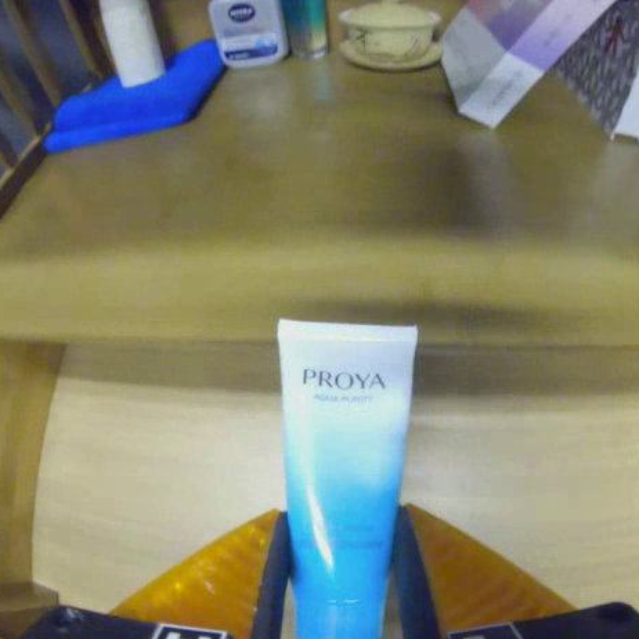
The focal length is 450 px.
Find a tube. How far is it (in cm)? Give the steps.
Pixel: (346, 483)
Edges: (285, 484), (400, 490)
Apparent size = √((400 − 285)² + (490 − 484)²) = 115 px
Real size ≈ 3.3 cm
Distance = focal length × real size / apparent size = 450 × 3.3 / 115 = 12.9 cm
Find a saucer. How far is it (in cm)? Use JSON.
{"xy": [392, 64], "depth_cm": 29.7}
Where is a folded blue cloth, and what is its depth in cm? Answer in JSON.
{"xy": [136, 104], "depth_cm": 27.0}
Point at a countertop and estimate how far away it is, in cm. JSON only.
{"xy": [350, 234], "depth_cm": 21.9}
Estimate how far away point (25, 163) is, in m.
0.260
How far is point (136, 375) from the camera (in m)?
0.305
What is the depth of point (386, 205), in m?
0.228
